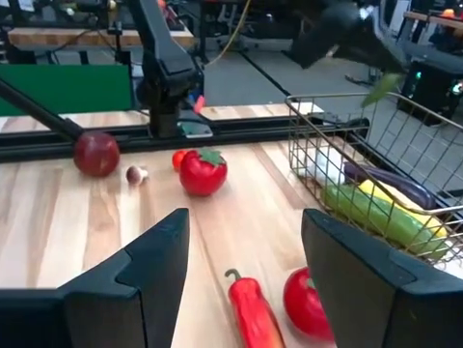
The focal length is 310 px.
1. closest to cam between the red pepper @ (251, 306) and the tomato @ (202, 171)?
The red pepper
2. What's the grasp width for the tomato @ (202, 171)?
0.067 meters
